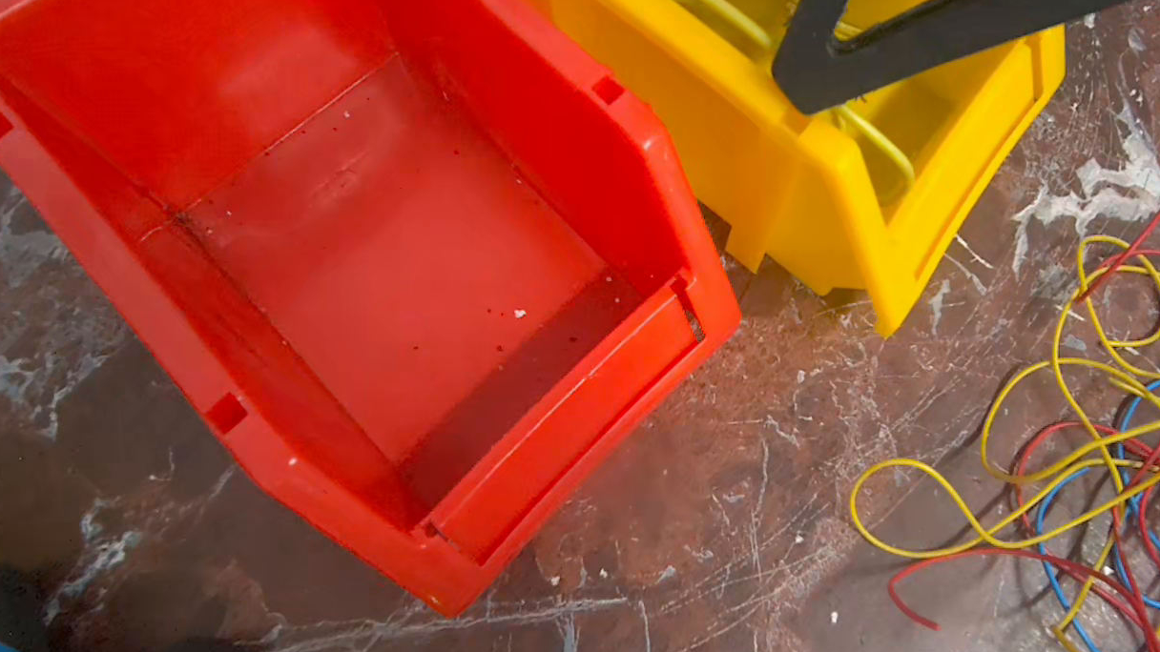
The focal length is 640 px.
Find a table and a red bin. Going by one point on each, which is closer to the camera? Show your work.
Table: at (652, 616), depth ≈ 20.7 cm
Red bin: at (629, 120), depth ≈ 16.2 cm
Compare the depths: 16.2 < 20.7
Closer to the camera: red bin
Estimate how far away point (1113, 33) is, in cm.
28.3
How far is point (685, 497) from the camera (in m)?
0.217
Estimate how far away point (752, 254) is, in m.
0.230
